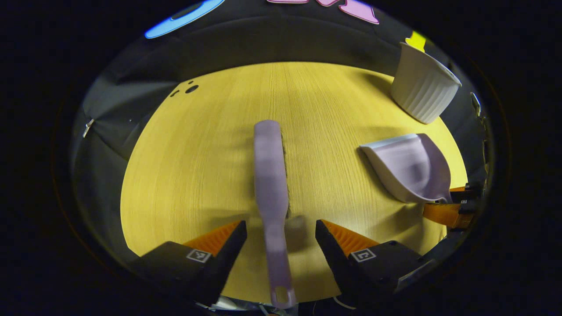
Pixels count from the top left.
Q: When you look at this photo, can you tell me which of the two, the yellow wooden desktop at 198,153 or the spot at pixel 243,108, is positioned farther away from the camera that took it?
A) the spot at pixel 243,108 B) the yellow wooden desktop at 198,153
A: A
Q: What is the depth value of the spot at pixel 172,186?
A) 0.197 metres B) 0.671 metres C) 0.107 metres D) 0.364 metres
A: A
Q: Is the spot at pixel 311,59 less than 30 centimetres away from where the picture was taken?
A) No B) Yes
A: A
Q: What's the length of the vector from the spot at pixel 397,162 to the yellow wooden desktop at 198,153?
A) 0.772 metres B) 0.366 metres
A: B
